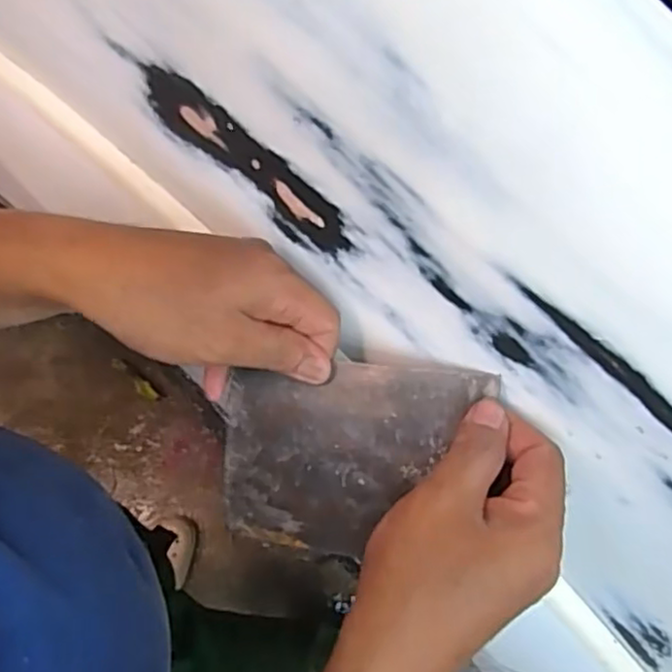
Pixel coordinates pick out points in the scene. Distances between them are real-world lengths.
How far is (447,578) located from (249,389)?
146 mm

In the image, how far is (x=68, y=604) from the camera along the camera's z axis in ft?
1.087

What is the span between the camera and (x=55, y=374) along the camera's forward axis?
150.7cm

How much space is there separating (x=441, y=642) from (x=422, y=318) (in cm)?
14.5

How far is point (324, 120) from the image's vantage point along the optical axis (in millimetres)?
297

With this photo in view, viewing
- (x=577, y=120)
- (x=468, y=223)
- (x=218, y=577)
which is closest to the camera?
(x=577, y=120)

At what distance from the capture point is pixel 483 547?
276mm

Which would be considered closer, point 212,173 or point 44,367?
point 212,173

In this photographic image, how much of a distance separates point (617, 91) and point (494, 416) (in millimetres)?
148

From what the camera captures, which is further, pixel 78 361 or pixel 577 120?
pixel 78 361

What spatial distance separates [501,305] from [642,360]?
60mm

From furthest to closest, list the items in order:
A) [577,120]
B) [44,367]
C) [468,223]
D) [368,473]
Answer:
[44,367] → [368,473] → [468,223] → [577,120]

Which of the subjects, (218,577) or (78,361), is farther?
(78,361)

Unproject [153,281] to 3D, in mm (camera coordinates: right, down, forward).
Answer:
(-83, -25, 313)

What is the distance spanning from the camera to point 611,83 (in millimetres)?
240

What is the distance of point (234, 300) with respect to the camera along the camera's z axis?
0.314 metres

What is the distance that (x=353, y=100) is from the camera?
28.4cm

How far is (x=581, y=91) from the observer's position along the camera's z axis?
24.3cm

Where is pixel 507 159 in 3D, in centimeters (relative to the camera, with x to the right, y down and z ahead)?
(6.5, -6.7, 26.2)

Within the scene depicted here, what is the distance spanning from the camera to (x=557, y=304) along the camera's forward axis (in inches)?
11.05

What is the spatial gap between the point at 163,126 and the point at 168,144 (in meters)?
0.010

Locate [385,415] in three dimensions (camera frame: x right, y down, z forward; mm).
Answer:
(25, 40, 346)

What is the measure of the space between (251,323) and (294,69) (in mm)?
115
